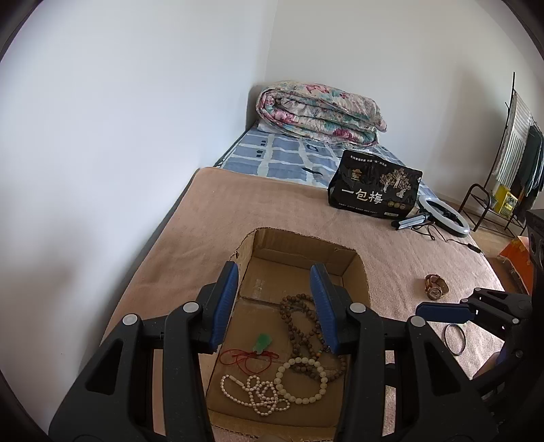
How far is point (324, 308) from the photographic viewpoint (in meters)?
0.08

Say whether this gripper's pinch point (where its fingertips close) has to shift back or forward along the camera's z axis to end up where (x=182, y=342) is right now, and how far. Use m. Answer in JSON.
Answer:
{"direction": "back", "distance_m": 0.075}

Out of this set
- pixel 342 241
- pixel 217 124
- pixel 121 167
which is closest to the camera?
pixel 121 167

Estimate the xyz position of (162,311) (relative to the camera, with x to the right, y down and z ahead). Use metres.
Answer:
(-0.144, 0.124, 0.226)

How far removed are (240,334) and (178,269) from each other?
136 millimetres

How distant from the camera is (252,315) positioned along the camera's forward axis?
24.8 cm

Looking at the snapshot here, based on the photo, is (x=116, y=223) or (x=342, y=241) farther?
(x=342, y=241)

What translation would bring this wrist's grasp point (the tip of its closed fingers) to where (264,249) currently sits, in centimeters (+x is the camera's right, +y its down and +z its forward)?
(-1.3, 1.7, 19.2)

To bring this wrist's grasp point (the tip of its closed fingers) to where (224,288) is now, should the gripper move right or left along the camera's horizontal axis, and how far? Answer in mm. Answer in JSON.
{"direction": "left", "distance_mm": 22}

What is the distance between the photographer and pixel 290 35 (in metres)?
1.08

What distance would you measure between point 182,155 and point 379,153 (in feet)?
4.08

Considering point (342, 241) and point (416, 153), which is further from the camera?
point (416, 153)

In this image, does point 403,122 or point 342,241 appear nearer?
point 342,241

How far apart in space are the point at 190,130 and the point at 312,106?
0.78 m

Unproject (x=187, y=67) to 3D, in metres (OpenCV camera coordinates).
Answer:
(-0.168, -0.291, 0.310)

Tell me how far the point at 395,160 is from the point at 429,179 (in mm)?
818

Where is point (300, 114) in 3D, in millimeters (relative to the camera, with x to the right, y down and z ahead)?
(143, -530, 1005)

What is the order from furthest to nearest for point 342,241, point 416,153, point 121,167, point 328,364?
point 416,153 > point 342,241 > point 121,167 > point 328,364

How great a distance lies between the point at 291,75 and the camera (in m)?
1.26

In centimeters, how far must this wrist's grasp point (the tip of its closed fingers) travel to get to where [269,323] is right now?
15.0

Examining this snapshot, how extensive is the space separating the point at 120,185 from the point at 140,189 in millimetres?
53

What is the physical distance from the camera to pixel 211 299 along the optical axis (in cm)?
8.2

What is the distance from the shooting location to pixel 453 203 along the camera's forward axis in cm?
164.2

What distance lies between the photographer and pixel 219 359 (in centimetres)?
19.1

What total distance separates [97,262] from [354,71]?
1711 millimetres

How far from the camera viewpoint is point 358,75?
120.9 centimetres

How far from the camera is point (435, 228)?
51.7 centimetres
